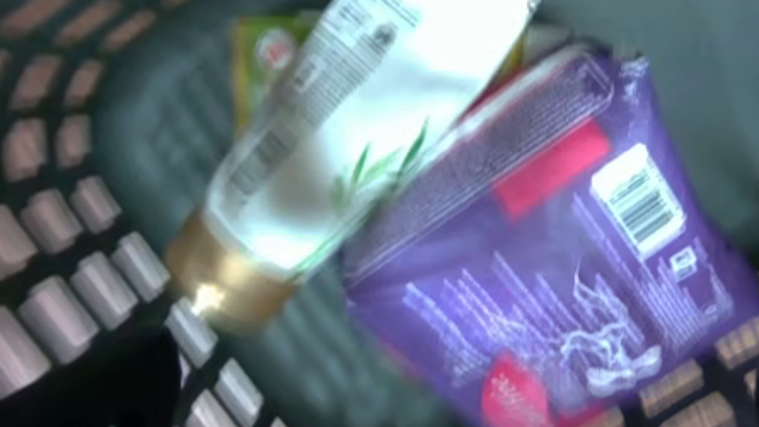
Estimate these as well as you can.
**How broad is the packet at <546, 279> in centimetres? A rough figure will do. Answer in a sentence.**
The real width of the packet at <546, 279> is roughly 12 cm.

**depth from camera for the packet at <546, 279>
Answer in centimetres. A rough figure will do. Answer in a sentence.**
From the look of it, the packet at <546, 279> is 18 cm from the camera.

